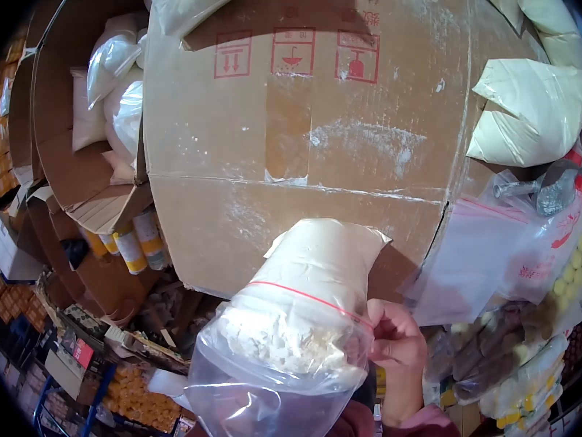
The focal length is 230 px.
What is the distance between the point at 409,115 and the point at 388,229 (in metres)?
0.160

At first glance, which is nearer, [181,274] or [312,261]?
[312,261]

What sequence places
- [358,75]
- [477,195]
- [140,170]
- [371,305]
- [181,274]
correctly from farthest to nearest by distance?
1. [181,274]
2. [140,170]
3. [477,195]
4. [358,75]
5. [371,305]

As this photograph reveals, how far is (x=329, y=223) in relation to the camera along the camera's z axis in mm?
263

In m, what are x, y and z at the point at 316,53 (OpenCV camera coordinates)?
(0.027, -0.186, 0.201)

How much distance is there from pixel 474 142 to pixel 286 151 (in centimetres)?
25.6

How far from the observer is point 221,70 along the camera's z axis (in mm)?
224

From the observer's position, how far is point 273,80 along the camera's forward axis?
0.736 ft

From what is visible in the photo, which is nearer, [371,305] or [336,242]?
[371,305]

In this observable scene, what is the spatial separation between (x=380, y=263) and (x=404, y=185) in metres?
0.134

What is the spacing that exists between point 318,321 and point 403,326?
0.333 feet

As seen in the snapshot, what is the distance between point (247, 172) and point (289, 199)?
66 millimetres

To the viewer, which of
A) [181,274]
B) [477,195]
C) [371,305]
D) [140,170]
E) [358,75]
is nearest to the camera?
[371,305]

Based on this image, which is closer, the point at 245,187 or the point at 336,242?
the point at 336,242

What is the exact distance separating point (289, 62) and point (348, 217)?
21.3 cm

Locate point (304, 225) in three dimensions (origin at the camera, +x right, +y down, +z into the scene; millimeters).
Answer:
(16, 9, 267)

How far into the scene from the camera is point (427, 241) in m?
0.300

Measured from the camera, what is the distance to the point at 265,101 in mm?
239

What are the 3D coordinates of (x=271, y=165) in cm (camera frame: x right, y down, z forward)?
(-2.5, -6.7, 27.6)

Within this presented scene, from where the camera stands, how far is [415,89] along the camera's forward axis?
0.201 metres

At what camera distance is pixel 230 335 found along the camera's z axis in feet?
0.587

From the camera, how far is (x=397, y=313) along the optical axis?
193 millimetres

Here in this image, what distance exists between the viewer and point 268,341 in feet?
0.546
